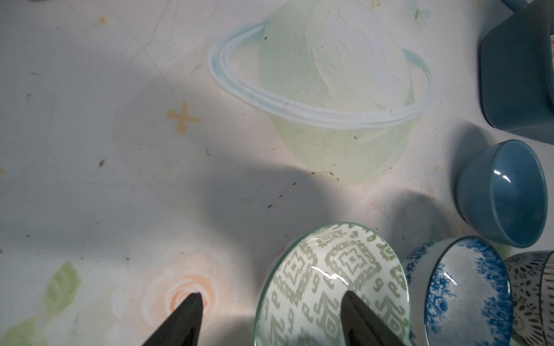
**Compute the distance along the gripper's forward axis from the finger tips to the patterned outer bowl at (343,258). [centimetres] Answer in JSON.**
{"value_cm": 5.0}

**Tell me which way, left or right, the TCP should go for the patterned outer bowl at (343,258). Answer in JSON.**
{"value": "right"}

